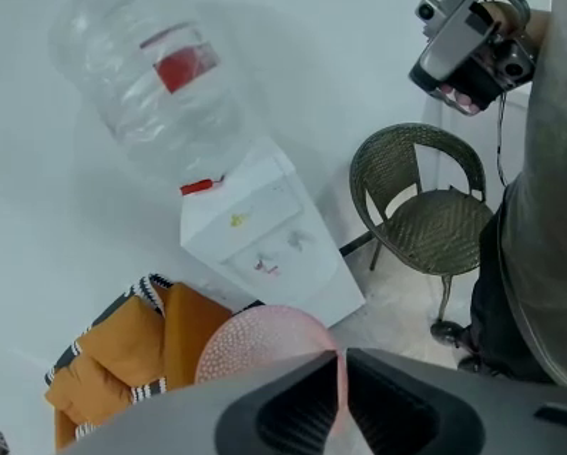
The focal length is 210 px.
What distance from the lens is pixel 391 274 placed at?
101.8 cm

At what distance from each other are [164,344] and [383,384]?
959 millimetres

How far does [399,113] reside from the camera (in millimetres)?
732

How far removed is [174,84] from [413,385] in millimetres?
462

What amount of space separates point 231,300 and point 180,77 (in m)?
1.041

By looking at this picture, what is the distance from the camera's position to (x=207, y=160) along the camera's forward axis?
43.2 centimetres

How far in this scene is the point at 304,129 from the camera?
0.703 meters

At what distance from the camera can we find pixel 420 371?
0.208 feet

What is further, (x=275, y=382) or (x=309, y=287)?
(x=309, y=287)

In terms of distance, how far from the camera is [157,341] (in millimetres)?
777

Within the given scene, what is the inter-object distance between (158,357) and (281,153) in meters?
0.914

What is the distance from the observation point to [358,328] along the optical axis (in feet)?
3.131

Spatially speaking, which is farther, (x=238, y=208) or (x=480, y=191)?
(x=480, y=191)

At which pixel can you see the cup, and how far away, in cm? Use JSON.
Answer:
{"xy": [259, 340], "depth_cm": 11.6}

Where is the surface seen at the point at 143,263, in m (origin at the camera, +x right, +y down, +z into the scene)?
(-0.584, 0.136, 0.852)

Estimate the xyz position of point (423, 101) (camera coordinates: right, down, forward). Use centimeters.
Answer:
(55.8, -55.4, 71.6)

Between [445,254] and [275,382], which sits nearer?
[275,382]

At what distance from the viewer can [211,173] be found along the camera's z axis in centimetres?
45.6
